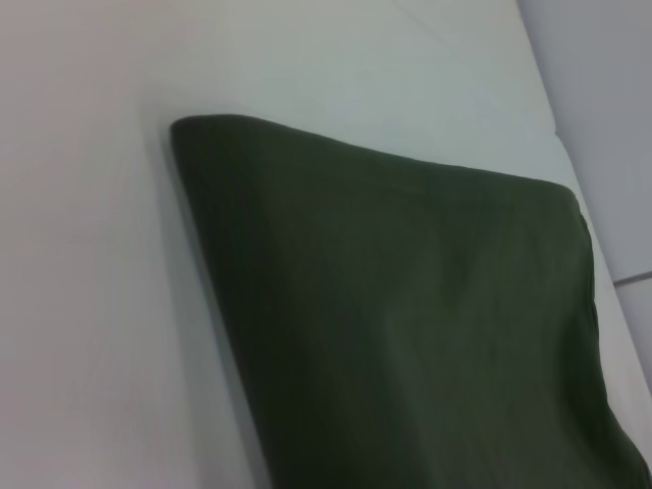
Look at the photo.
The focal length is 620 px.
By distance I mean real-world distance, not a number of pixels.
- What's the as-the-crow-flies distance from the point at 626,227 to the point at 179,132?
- 59.4 cm.
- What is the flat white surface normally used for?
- Putting things on
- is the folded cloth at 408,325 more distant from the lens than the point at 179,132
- Yes.
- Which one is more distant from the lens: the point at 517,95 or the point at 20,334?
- The point at 517,95.
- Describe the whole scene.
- A dark green piece of fabric lies on a plain white surface and runs out of the bottom of the picture. Beyond the edge of the white surface, at the right, is a pale grey area with a thin dark line across it. The picture is a little blurry and dimly lit.
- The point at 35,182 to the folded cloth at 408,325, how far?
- 16.2 cm.
